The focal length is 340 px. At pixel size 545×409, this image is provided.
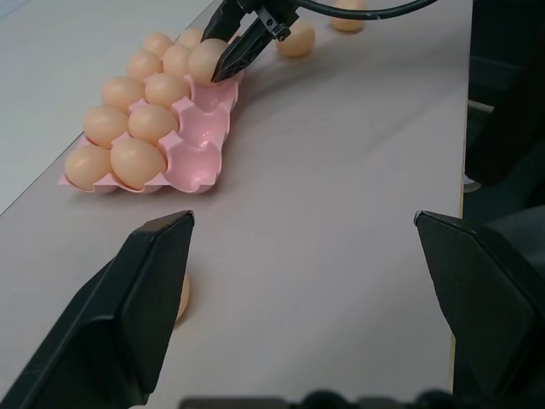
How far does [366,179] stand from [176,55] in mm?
230

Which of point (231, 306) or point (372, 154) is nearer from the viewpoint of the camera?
point (231, 306)

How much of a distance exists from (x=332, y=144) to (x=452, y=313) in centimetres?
23.3

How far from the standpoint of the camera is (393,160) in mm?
284

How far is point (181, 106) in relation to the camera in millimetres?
306

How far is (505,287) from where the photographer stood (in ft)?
0.21

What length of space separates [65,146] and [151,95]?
12.6 cm

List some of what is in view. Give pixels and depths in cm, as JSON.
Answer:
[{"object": "held egg", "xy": [208, 60], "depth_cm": 32.7}, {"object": "carton", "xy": [197, 136], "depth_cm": 31.1}]

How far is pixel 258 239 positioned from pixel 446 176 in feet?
0.52

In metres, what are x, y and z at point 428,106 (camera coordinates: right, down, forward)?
(0.149, -0.095, 0.319)

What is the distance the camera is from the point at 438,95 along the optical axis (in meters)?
0.33

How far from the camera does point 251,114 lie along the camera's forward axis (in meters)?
0.34

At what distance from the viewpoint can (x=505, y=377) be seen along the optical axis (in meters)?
0.07

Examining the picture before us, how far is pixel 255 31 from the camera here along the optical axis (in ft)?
0.97

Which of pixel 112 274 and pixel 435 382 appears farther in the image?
pixel 435 382

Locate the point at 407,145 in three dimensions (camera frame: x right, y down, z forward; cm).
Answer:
(11.7, -5.4, 29.3)

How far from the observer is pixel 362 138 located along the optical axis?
0.30 meters

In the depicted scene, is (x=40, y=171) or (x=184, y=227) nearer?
(x=184, y=227)
